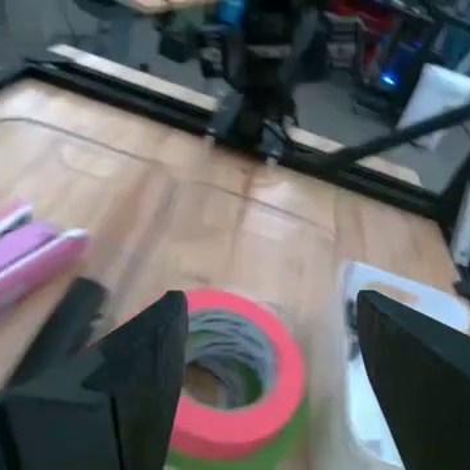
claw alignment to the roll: 0.8 centimetres left and 14.2 centimetres down.
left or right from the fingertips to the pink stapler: Left.
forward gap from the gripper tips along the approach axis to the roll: 10.1 centimetres.
